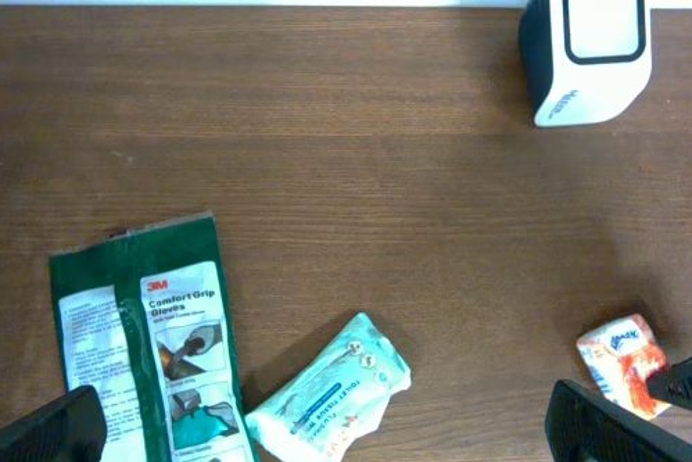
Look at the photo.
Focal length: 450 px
Can the hand, opened 10 cm, get around the wipes pack at pixel (325,409)? (Y/N) Y.
Need to know how long the wipes pack at pixel (325,409) is before moving on. (Unit: centimeters) Reply in plain English. I'd say 11 cm.
